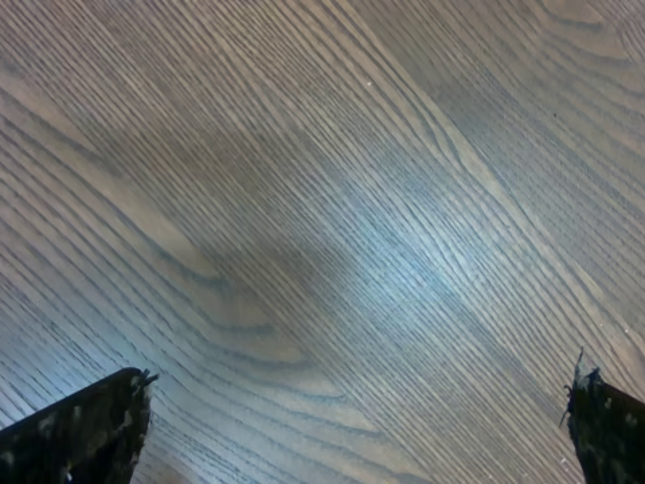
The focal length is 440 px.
Give me the range from the camera to pixel [589, 453].
=> 8.3 cm.
How far from the camera would you say pixel [558, 350] is?
=> 26.8 cm.
What depth would a depth sensor at the camera report for pixel [519, 218]?
=> 26.4 cm.
